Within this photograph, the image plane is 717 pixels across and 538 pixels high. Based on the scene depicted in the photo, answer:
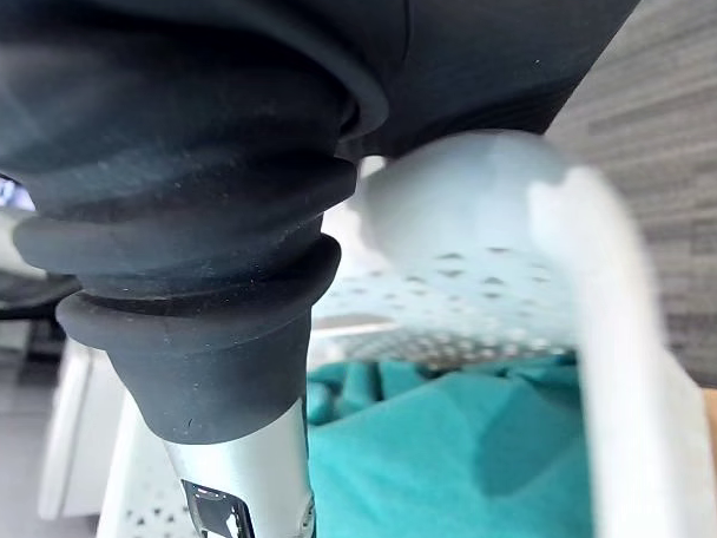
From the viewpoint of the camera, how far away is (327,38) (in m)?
0.04

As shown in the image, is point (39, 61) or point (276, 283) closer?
point (39, 61)

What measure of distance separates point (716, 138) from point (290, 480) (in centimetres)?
64.9

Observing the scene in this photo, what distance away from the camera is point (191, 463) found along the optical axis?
83mm

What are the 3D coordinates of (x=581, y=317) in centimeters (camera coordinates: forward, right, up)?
(9.3, 5.8, -1.3)

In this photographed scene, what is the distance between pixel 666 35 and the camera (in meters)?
0.53

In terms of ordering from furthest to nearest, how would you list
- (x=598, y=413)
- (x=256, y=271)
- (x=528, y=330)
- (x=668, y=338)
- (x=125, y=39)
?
(x=668, y=338)
(x=528, y=330)
(x=598, y=413)
(x=256, y=271)
(x=125, y=39)

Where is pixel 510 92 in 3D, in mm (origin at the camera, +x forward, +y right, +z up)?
(64, 26, 31)

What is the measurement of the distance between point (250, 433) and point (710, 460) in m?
0.14

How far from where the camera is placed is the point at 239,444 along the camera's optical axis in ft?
0.29

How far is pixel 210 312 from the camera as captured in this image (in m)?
0.06

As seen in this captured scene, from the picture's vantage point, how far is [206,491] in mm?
87

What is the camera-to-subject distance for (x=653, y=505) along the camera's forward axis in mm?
75

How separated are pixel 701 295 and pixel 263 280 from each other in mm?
580

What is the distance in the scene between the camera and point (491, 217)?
0.10 metres

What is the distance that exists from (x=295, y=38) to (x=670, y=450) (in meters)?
0.11

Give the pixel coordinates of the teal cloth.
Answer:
[456, 457]

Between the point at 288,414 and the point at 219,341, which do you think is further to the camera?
the point at 288,414
